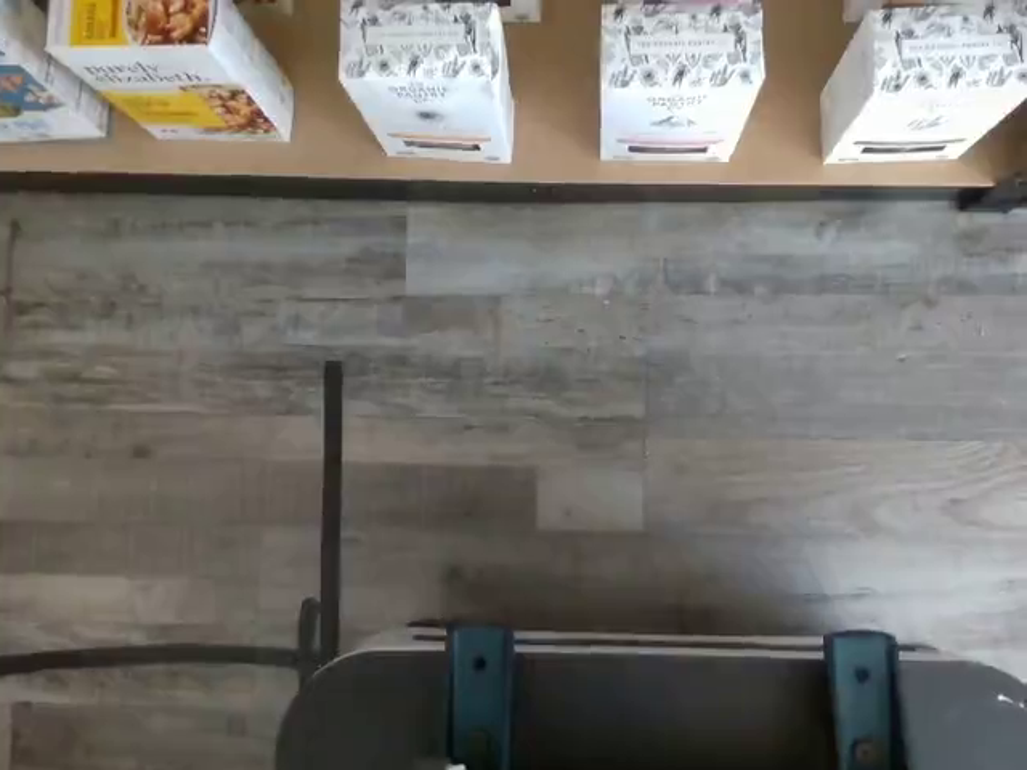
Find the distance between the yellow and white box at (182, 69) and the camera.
Roughly 0.774 metres.

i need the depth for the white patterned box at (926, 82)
Roughly 0.719 metres.

